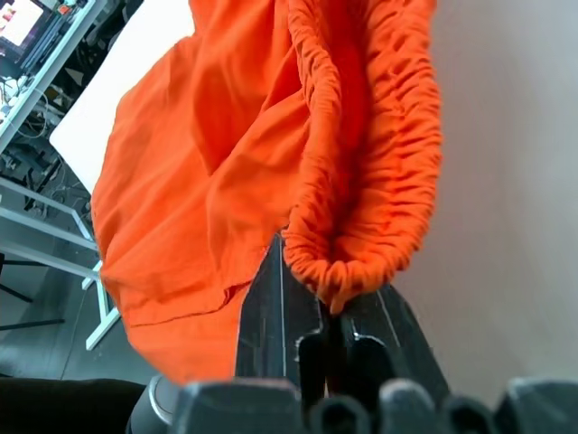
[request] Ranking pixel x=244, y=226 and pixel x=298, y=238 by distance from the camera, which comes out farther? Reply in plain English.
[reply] Pixel x=244, y=226 is the farther one.
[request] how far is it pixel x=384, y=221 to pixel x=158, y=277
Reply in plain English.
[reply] It's about 13.3 centimeters.
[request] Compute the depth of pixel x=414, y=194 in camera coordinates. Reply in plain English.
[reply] 6.5 centimeters, roughly.
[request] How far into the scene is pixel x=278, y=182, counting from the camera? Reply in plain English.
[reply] Around 12.3 centimeters.
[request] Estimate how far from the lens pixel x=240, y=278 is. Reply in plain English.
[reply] Depth: 13.2 centimeters.
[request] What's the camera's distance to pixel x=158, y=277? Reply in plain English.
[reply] The camera is 16.9 centimeters from pixel x=158, y=277.
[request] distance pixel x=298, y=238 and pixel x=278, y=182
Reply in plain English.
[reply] Somewhere around 5.9 centimeters.
